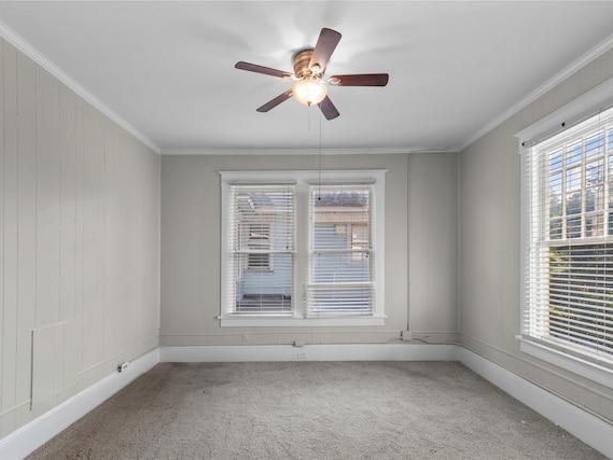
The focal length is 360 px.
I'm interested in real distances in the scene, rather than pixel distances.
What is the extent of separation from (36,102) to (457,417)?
3.91 metres

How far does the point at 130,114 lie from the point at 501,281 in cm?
393

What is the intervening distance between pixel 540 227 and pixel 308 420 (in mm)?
2468

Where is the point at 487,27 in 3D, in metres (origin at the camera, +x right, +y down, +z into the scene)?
(1.06, -1.18, 2.10)

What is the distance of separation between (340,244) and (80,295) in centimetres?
284

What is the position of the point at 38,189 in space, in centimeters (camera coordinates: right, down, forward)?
(-182, -28, 237)

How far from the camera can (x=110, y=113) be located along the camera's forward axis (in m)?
3.26

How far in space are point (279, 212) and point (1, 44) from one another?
2974mm

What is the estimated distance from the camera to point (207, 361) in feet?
14.3

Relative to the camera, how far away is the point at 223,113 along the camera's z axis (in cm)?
332

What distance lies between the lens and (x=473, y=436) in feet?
8.60

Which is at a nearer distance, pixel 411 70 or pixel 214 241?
pixel 411 70

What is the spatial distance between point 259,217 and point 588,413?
11.6 feet

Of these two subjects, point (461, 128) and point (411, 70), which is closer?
point (411, 70)

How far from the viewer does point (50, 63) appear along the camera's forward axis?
243 centimetres

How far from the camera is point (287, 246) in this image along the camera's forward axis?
4.51 meters

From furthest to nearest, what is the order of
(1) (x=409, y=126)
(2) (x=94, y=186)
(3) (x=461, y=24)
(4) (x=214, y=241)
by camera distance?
(4) (x=214, y=241) > (1) (x=409, y=126) > (2) (x=94, y=186) > (3) (x=461, y=24)

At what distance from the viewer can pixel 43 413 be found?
244 cm

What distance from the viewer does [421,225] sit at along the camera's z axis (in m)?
4.54

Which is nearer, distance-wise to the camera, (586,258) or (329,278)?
(586,258)

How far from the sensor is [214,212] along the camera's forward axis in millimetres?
4497

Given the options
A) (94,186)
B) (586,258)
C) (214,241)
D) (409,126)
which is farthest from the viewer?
(214,241)

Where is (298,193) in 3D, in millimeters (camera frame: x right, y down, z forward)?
(-98, -465, 4522)
